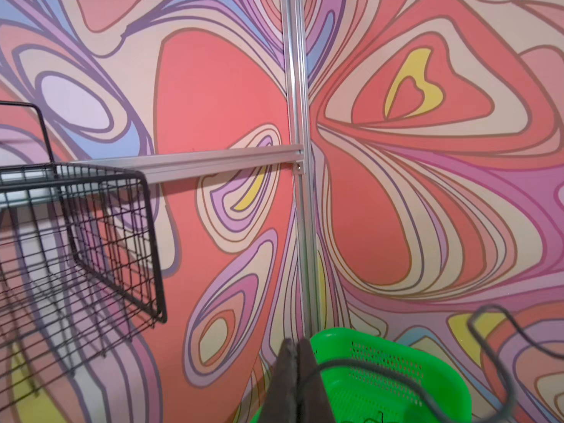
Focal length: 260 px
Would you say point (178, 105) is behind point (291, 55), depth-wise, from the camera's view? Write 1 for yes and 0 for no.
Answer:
0
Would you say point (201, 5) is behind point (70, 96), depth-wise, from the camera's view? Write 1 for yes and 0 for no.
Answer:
1
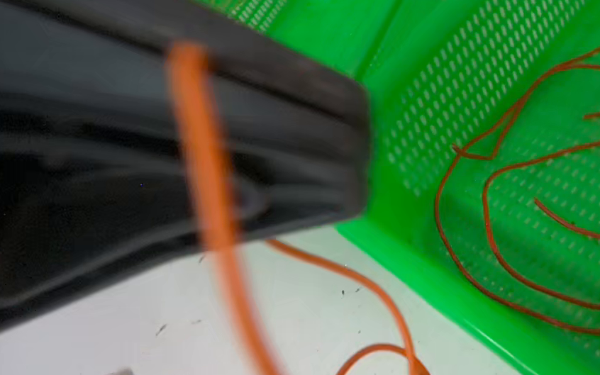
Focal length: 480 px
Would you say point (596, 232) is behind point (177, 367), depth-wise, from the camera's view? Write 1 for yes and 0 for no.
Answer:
0
